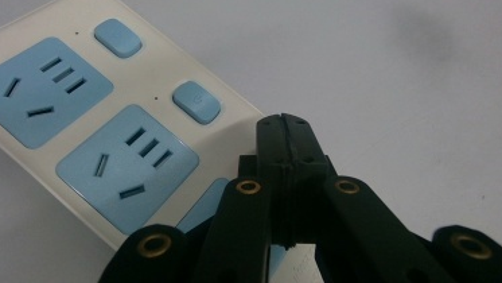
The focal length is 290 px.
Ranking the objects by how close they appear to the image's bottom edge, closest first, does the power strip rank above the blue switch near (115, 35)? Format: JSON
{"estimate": "yes"}
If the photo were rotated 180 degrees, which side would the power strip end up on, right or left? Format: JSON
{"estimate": "right"}
